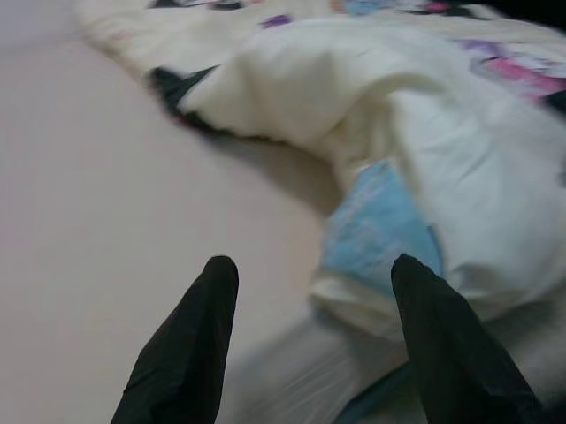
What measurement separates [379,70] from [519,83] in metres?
0.161

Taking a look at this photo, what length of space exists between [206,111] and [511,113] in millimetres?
296

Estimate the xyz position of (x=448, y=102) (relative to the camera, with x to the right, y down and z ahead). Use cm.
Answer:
(11.9, -8.0, 26.4)

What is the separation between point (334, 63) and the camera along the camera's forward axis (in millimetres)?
301

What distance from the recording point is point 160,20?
56.8 cm

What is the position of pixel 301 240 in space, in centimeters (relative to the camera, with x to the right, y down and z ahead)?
(1.2, 2.5, 29.9)

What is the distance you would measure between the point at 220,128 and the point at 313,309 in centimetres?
24.6

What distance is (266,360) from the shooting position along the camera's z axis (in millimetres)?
248

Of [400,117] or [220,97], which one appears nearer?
[400,117]

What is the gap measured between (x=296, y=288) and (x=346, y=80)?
0.563ft

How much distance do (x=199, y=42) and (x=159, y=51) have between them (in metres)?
0.061

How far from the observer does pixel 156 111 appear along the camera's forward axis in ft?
1.504

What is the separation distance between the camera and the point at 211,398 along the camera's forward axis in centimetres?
7.1

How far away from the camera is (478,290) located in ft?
0.721

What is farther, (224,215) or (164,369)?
(224,215)

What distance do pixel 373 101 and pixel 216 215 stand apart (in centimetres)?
16.6

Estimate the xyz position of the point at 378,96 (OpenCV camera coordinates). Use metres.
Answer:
(0.072, -0.090, 0.285)

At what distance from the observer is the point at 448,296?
8.2 centimetres

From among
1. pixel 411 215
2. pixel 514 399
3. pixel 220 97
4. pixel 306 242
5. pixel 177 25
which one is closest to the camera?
pixel 514 399

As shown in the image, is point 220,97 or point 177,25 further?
point 177,25

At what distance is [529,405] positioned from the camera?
0.199 feet

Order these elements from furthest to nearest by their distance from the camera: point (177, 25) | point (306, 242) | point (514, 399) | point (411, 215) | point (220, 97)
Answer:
point (177, 25), point (220, 97), point (306, 242), point (411, 215), point (514, 399)

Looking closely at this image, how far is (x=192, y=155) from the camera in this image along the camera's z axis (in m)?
0.388
